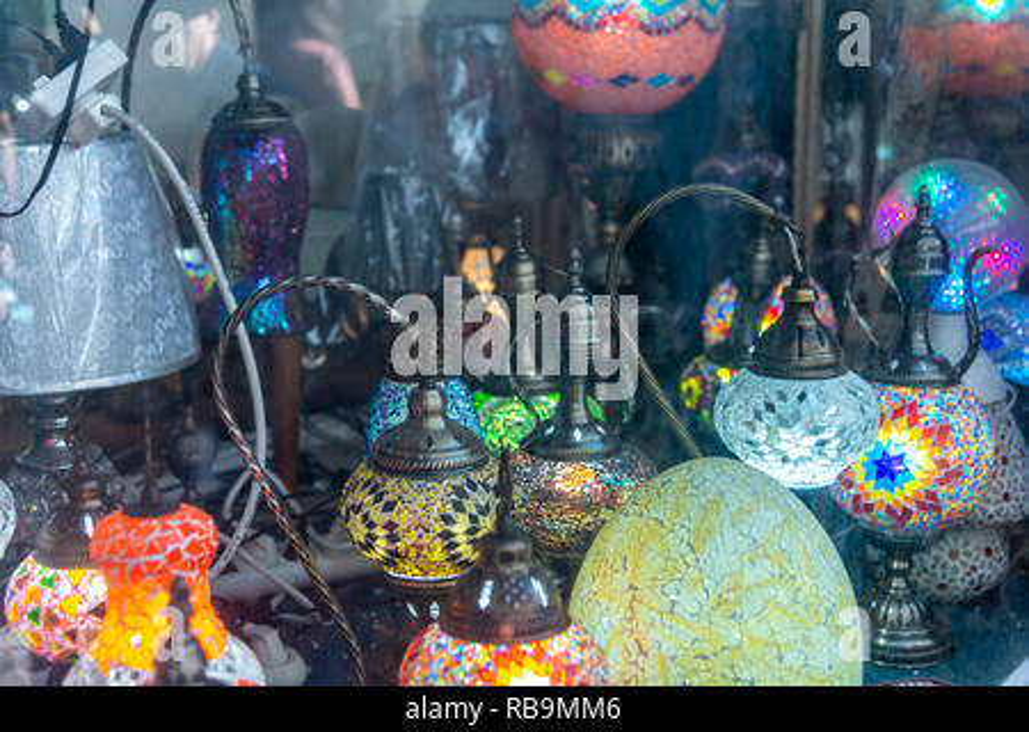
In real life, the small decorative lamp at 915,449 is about 1.1 ft long.
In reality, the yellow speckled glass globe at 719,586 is 0.5 ft wide.
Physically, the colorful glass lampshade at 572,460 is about 0.7 ft in length.
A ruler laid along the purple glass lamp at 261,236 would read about 1.0 ft.
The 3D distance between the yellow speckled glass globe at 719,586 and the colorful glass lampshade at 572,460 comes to 0.7 ft.
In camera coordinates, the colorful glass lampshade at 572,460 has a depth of 4.3 ft.
